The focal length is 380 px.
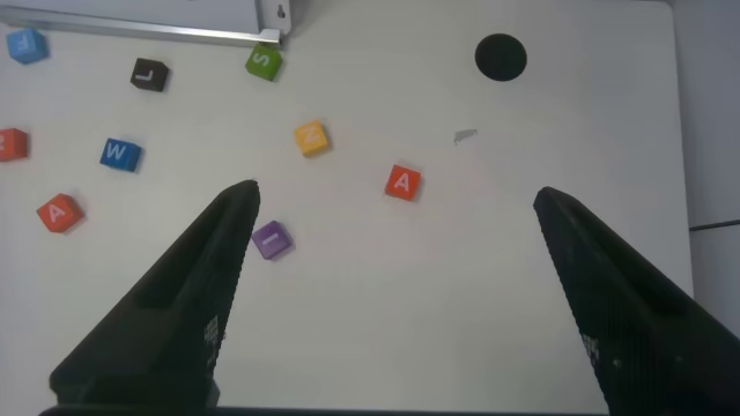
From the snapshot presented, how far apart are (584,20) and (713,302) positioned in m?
0.34

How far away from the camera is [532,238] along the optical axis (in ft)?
1.29

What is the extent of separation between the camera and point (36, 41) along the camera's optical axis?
16.43 inches

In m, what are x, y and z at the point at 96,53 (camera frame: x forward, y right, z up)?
(0.427, -0.311, 0.183)

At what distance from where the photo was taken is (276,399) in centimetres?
36.9

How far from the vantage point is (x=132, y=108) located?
41.7cm

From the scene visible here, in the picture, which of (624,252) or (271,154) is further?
(271,154)

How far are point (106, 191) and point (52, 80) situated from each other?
0.15 m

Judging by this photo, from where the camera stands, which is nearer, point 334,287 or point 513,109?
point 334,287

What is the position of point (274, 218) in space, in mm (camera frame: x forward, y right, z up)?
(398, -98, -7)

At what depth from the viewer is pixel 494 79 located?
1.376 feet

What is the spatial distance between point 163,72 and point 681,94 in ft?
1.92

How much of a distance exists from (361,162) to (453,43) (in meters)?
0.18

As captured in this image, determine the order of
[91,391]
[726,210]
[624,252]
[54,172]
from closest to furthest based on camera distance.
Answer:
1. [91,391]
2. [624,252]
3. [726,210]
4. [54,172]

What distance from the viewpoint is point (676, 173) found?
15.90 inches

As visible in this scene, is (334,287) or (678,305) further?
(334,287)

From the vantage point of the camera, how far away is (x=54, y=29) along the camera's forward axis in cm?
43.0

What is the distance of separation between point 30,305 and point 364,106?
0.41m

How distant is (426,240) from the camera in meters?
0.39

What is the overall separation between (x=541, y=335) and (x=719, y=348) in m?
0.34

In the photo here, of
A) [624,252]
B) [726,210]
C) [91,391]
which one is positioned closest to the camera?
[91,391]

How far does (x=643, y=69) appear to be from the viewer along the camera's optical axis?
422 mm

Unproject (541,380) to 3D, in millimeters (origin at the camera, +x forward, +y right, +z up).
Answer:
(371, 174, -168)
